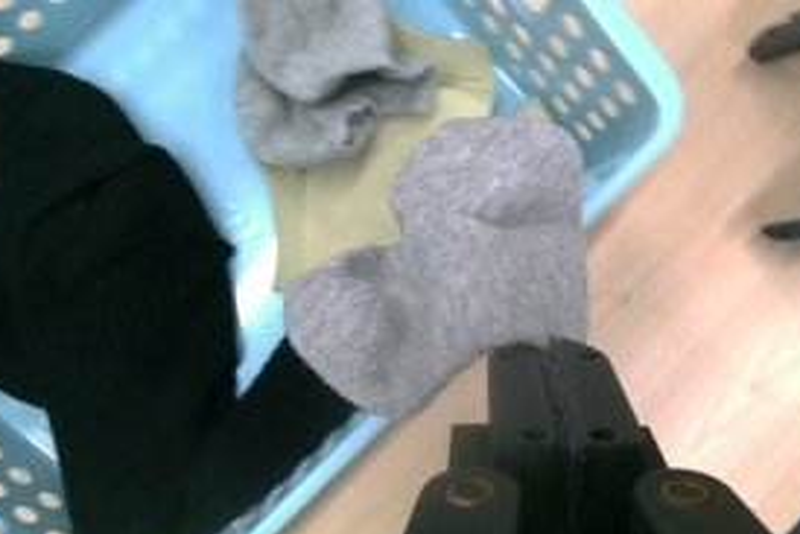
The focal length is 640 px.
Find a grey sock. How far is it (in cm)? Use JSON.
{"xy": [325, 80], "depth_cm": 24.2}
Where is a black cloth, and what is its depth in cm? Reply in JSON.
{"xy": [71, 310], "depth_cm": 25.9}
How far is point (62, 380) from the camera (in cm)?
26.0
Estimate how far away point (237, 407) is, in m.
0.273
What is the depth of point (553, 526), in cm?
8.2
